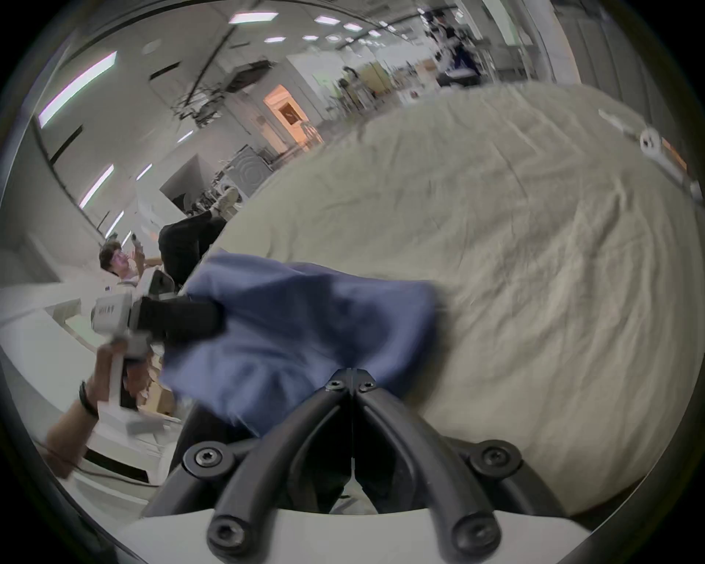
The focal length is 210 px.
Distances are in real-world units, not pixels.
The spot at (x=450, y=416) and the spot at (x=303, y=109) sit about eight hundred three centimetres from each other.
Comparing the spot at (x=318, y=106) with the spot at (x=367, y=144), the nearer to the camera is the spot at (x=367, y=144).
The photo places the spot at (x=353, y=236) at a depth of twenty-nine centimetres.
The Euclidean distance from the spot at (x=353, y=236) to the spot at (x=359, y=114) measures five hundred seventy centimetres.
